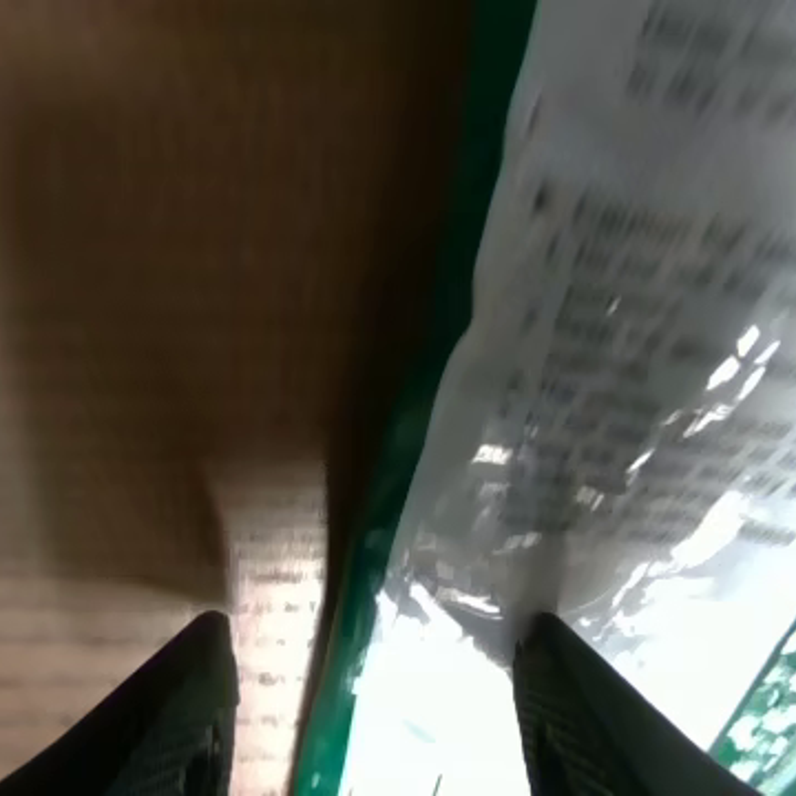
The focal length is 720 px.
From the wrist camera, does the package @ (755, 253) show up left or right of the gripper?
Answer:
right
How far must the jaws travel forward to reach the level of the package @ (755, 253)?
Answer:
1.9 cm
